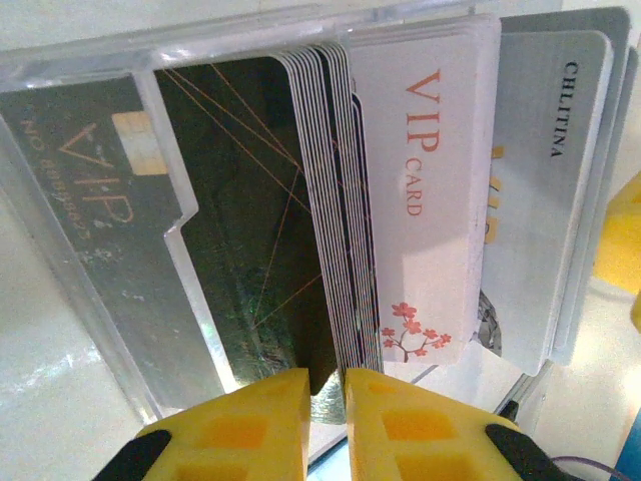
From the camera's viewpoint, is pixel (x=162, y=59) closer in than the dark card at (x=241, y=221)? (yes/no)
no
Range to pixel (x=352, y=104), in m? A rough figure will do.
about 0.06 meters
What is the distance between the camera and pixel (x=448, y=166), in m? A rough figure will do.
about 0.08 meters
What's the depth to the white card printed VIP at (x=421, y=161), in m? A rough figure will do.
about 0.08 meters
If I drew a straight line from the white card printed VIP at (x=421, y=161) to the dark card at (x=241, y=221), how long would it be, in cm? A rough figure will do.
about 4 centimeters
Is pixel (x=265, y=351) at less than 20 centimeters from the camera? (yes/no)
yes
